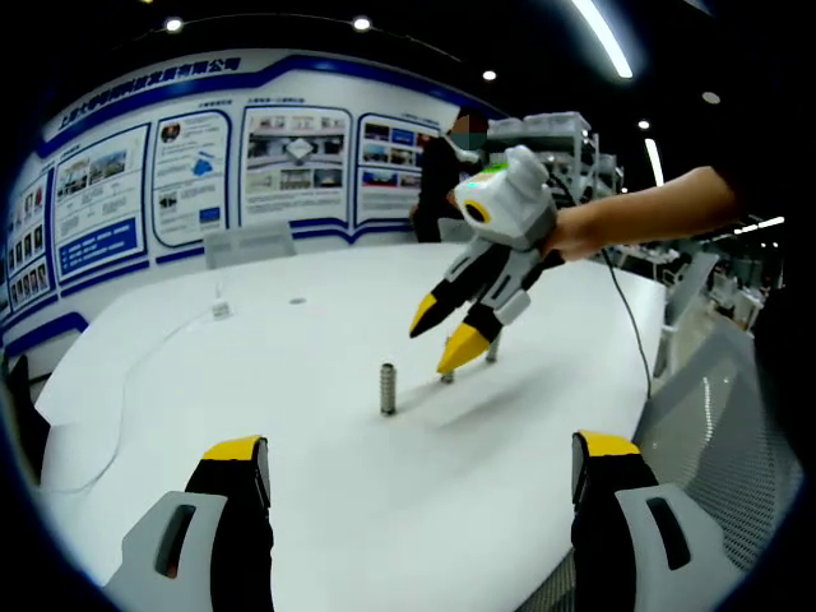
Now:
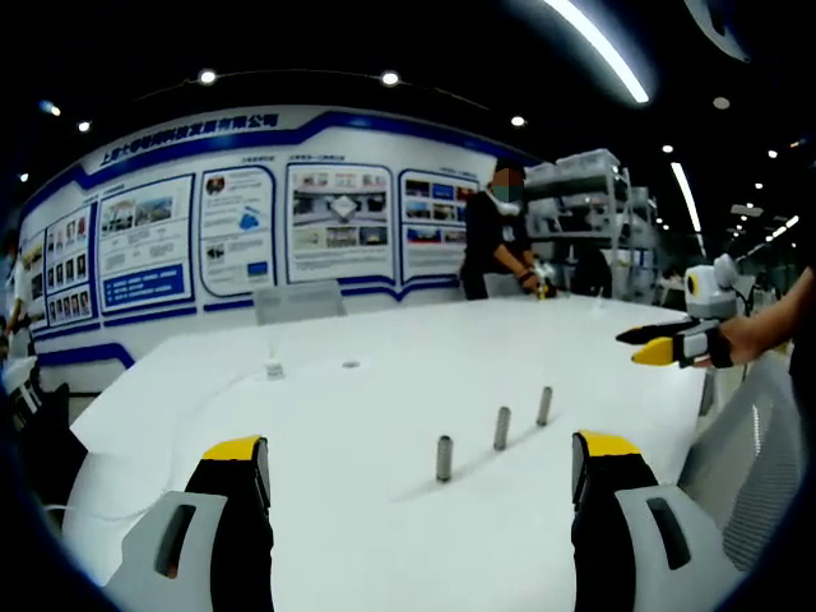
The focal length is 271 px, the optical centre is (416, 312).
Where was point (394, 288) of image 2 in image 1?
[347, 231]
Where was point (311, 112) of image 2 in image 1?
[274, 56]
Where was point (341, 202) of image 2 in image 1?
[297, 144]
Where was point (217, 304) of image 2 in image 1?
[169, 255]
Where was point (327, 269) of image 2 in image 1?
[279, 212]
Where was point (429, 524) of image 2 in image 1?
[374, 461]
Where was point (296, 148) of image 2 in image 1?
[255, 91]
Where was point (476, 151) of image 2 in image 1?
[441, 99]
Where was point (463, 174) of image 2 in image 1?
[425, 120]
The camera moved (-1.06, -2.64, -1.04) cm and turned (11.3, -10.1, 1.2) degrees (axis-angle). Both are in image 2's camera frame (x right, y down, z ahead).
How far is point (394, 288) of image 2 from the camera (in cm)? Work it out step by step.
In image 1: (347, 231)
Lens distortion: small
With the camera's turn undone = (347, 231) rotated by (-11.3, 10.1, -1.2) degrees = (397, 289)
Shift in x = 397 - 394 = 3 px, too small to triangulate
Depth ~ 249.5 cm
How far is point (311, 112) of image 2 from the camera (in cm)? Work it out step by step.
In image 1: (274, 56)
Lens distortion: too large to triangulate
Depth ~ 181.4 cm
